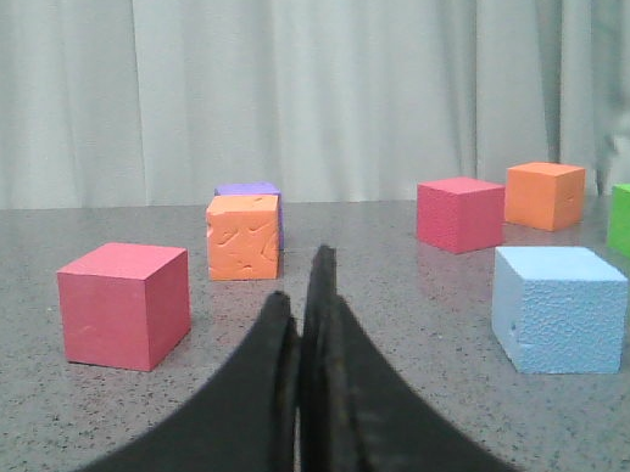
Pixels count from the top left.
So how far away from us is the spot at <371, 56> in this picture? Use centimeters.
74.5 cm
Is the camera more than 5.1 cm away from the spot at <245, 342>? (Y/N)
Y
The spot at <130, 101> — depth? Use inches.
30.0 in
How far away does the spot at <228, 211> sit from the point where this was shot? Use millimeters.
508 mm
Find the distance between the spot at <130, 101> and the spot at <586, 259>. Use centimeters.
59.0 cm
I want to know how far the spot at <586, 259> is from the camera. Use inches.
15.0 in
